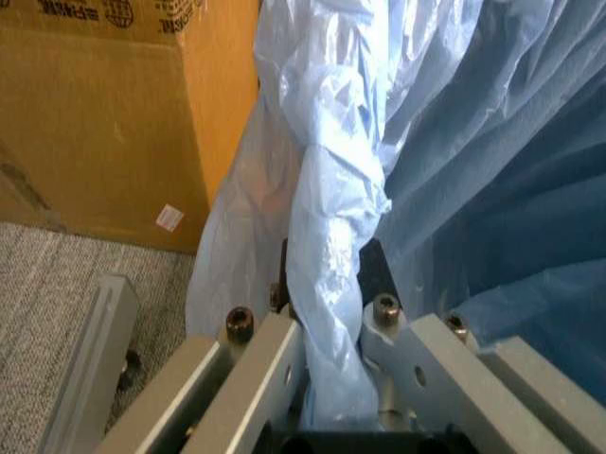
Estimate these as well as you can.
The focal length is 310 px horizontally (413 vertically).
Estimate the true distance between the spot at pixel column 356, row 305 and the spot at pixel column 197, row 369. I need it in meters. Digits only.

0.046

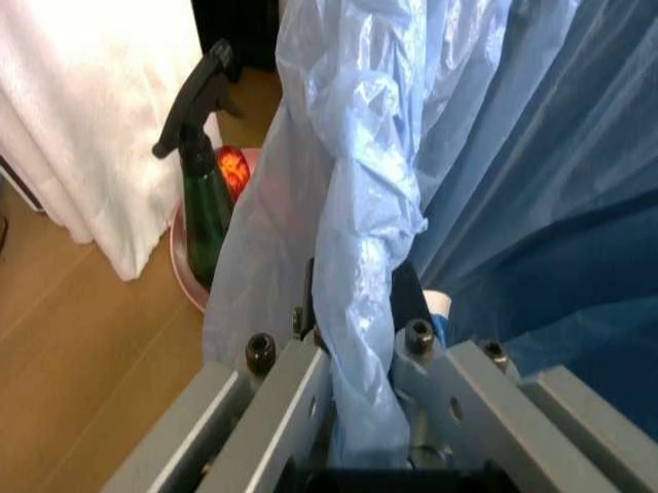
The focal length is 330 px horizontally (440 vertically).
Estimate the true distance between the spot at pixel column 475, row 373 and the spot at pixel column 103, row 367. I need it in meters. Digits only.

0.457

